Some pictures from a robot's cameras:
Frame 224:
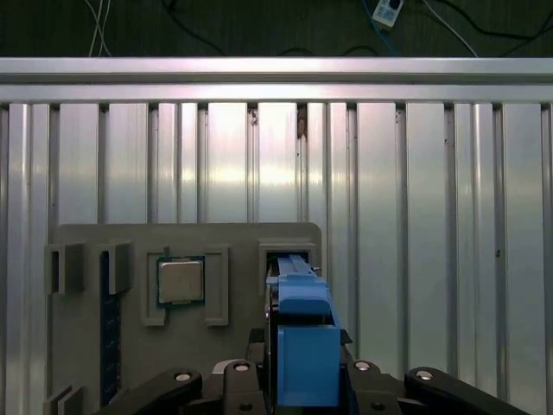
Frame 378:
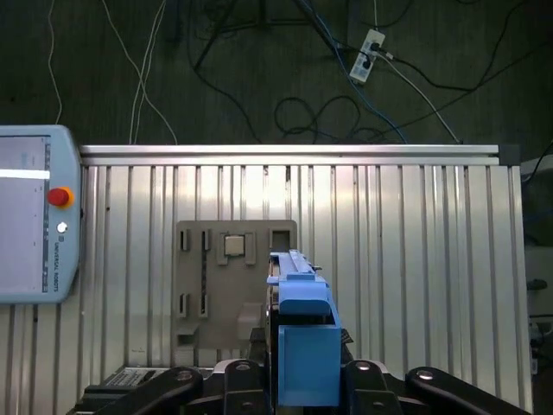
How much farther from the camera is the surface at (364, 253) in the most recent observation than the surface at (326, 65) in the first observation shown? 32.5 centimetres.
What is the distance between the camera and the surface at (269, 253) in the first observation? 23.1 centimetres.
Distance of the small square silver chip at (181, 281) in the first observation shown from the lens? 25.3 centimetres.
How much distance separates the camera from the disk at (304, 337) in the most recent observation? 11.2 centimetres.
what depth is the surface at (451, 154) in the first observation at 28.0 centimetres.
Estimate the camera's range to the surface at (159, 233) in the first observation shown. 26.3 centimetres.
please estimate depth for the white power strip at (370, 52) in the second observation 146.7 centimetres.
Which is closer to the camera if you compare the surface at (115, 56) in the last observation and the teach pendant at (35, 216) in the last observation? The teach pendant at (35, 216) in the last observation.
